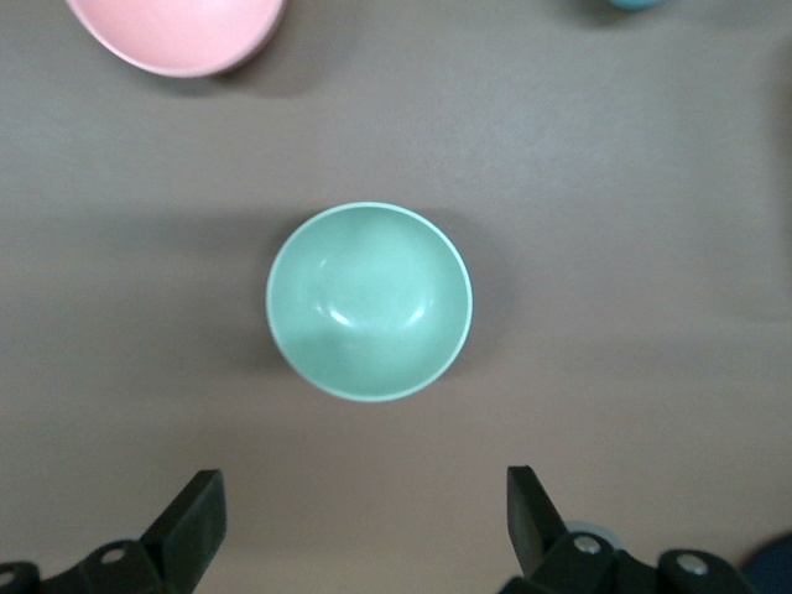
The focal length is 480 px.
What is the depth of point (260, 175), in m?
0.341
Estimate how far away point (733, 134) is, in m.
0.325
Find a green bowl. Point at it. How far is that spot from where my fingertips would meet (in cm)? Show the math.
Where the fingertips would meet: at (367, 473), depth ≈ 16.4 cm
Green bowl: at (369, 296), depth ≈ 35.2 cm
Forward = object depth − fingertip depth = 35.2 − 16.4 = 18.8 cm
Right of the fingertips ≈ -1.1 cm
Down from the fingertips ≈ -6.2 cm
Distance = √(forward² + right² + down²) = √(18.8² + (-1.1)² + (-6.2)²) = 19.8 cm
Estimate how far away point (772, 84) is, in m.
0.317
